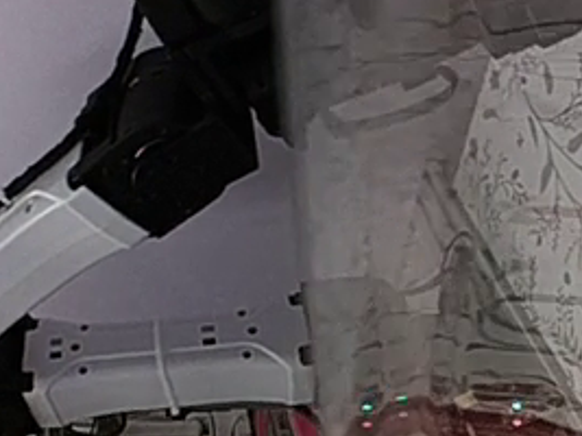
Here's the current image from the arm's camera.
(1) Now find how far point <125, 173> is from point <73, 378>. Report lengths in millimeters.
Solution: About 183 mm.
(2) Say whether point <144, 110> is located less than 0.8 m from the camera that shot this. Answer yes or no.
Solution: yes
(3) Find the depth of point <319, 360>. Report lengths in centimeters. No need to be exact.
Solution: Approximately 48 cm.
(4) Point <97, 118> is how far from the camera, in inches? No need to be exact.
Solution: I'd estimate 14 in.
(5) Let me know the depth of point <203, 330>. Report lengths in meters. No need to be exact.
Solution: About 0.49 m.
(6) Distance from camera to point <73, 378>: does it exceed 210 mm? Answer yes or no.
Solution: yes
